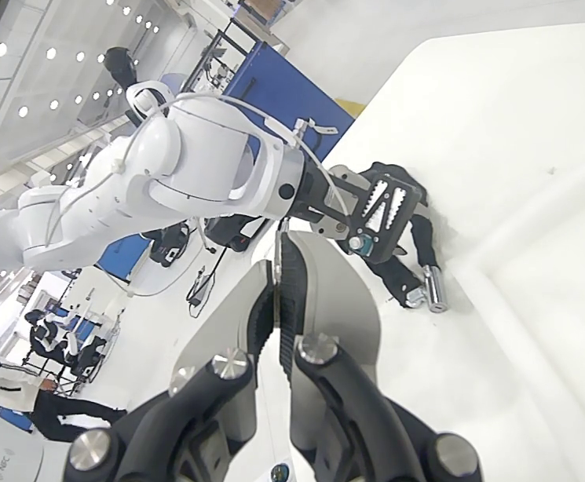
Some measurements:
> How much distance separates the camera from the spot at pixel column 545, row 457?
The spot at pixel column 545, row 457 appears at a camera distance of 25.0cm.
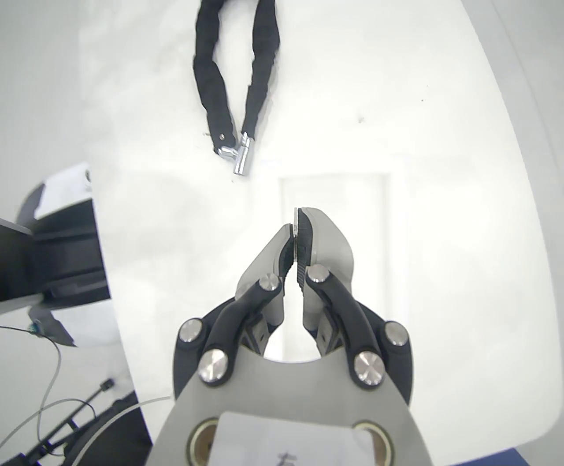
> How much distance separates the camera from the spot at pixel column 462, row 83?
The spot at pixel column 462, row 83 appears at a camera distance of 25.4cm.
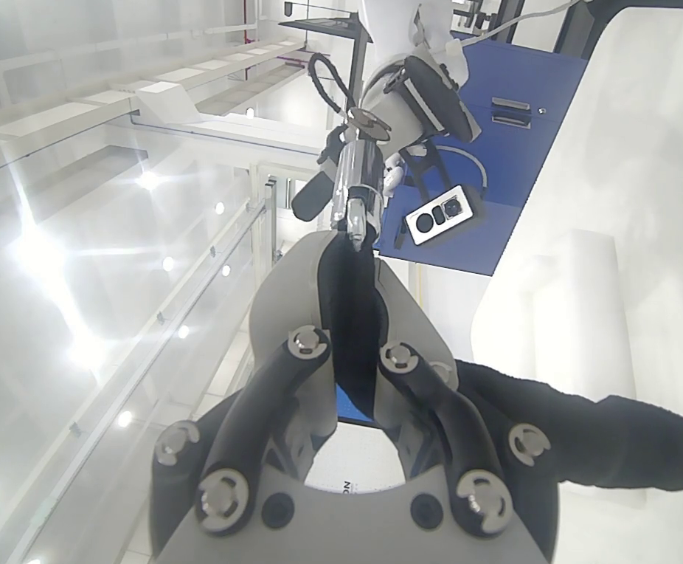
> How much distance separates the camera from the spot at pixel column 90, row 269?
The spot at pixel column 90, row 269 appears at a camera distance of 308.9cm.
